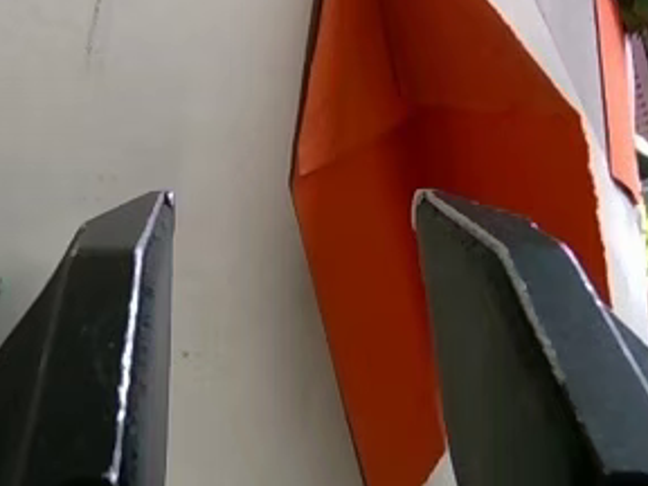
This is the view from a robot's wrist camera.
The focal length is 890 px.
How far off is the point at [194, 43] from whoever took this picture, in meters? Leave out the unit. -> 0.135
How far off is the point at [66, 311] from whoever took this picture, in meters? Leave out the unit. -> 0.070
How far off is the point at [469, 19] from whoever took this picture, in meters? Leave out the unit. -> 0.182
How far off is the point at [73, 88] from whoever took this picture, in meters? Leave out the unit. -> 0.109
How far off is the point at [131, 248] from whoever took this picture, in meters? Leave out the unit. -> 0.077
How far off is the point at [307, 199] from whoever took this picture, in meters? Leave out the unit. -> 0.170
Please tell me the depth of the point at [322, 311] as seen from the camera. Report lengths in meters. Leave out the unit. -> 0.178
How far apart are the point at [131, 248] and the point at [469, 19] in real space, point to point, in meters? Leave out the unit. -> 0.124
